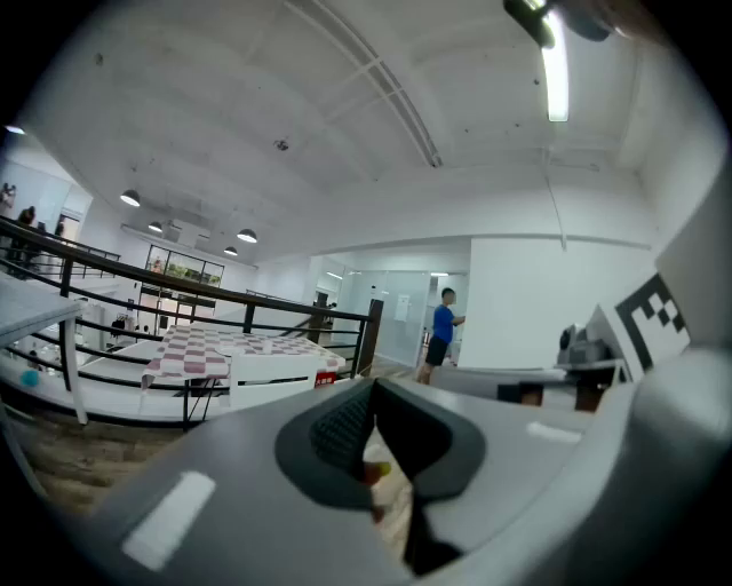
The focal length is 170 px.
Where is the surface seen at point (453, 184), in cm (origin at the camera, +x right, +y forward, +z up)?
(113.3, 200.4, 147.7)

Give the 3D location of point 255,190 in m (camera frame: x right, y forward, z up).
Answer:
(-2.734, 3.308, 2.432)

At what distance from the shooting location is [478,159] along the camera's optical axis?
69.65 inches

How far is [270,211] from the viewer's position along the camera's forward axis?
415.5cm

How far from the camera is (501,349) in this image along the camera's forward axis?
142.5 cm

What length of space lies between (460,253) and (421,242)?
187.9 cm

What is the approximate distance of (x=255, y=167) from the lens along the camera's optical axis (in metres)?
2.644

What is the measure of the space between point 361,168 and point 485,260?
2487 millimetres

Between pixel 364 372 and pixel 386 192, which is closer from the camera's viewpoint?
pixel 364 372

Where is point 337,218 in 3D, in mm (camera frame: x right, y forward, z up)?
(-649, 3247, 1488)

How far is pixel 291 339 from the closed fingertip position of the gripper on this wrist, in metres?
1.361

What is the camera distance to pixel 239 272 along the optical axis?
514.5 centimetres

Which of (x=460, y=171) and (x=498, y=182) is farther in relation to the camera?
(x=460, y=171)

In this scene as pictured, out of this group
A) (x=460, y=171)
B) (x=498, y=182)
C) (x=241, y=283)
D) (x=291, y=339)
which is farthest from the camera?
(x=241, y=283)

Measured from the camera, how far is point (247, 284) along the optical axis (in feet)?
17.189

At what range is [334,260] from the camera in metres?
4.789

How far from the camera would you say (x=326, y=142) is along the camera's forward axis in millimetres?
2240

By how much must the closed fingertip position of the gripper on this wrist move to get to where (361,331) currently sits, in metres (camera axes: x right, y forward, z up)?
(-0.119, 2.092, -0.451)

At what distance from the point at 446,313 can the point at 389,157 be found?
2697 mm

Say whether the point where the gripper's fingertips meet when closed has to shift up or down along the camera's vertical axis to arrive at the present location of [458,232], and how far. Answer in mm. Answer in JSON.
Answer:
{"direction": "up", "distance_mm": 765}

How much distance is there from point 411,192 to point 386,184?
60.8 cm

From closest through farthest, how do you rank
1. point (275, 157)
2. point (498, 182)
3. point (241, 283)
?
point (498, 182)
point (275, 157)
point (241, 283)

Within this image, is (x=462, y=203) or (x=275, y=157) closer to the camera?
(x=462, y=203)

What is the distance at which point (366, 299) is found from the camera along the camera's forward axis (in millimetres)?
4811

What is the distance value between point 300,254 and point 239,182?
88.83 inches

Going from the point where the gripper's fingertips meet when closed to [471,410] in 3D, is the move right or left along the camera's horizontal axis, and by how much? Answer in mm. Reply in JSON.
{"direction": "right", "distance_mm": 36}

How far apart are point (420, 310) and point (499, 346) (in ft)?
8.121
